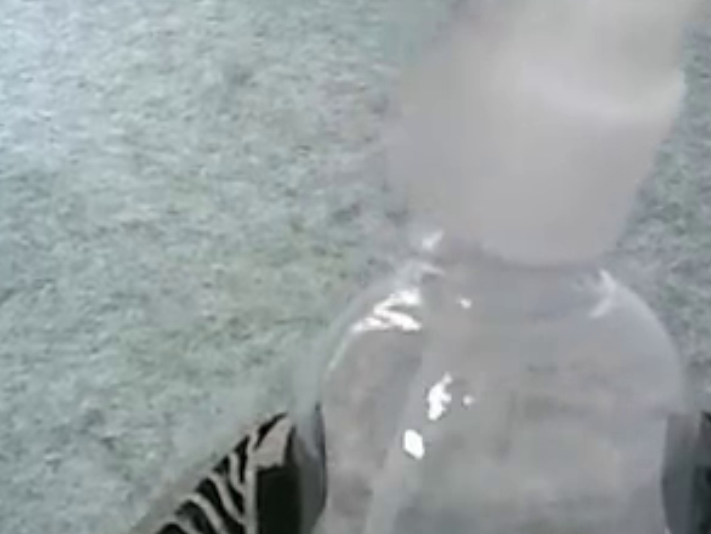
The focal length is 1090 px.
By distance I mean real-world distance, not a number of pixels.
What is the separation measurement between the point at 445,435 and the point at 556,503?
0.62 inches

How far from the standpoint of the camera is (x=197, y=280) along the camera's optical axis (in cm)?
41.5

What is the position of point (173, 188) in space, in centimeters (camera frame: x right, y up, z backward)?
(-7.3, 3.3, -46.6)

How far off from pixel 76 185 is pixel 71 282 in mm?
64

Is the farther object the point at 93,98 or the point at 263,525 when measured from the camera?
the point at 93,98

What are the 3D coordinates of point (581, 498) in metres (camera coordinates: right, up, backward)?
(0.026, -0.027, -0.124)

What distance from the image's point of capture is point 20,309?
0.41 meters

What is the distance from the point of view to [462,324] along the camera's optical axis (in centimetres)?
11.8

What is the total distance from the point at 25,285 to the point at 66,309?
0.02 meters

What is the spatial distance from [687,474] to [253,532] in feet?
0.16

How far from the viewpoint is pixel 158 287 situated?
41.3 cm

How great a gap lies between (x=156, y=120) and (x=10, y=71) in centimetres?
8.7

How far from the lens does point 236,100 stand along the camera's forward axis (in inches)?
20.27

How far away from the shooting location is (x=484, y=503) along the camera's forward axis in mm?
124

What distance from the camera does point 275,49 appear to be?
0.55 m

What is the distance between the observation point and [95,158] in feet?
1.59

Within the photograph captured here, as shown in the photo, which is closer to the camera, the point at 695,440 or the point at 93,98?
the point at 695,440

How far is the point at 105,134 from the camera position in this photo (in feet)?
1.64

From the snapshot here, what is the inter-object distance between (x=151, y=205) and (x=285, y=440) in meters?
0.34

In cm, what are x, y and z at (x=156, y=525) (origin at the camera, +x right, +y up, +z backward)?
(-1.9, -2.5, -11.2)
